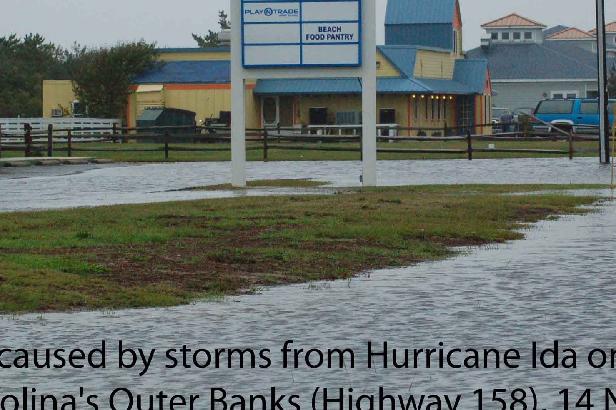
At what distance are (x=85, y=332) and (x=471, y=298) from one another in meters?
3.66

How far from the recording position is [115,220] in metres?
19.7

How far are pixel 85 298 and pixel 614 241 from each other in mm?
8176

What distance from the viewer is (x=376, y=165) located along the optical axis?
1455 inches

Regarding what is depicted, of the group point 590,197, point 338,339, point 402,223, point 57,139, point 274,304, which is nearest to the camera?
point 338,339

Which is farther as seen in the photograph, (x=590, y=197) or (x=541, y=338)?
(x=590, y=197)

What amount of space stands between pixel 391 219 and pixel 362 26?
428 inches

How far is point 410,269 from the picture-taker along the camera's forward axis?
50.9 feet

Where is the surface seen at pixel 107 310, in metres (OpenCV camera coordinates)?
(-1.68, 0.89, 12.13)

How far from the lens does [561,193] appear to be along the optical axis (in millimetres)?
29096

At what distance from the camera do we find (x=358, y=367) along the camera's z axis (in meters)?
9.33

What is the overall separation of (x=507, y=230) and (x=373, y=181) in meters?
10.5

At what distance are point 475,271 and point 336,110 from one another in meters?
64.6

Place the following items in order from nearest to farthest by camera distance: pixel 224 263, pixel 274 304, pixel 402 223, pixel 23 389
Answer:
pixel 23 389
pixel 274 304
pixel 224 263
pixel 402 223

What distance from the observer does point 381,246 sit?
1758 cm

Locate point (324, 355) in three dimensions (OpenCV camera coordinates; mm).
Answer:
(113, 1018, 9719)

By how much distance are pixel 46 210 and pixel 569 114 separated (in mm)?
55201

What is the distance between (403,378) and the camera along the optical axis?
8967 mm

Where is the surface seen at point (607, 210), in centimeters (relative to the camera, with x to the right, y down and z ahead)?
(509, 9, 2428)

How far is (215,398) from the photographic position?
834cm

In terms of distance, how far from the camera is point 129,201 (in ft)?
85.3

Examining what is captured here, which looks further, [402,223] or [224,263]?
[402,223]

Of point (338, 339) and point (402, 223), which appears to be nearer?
point (338, 339)
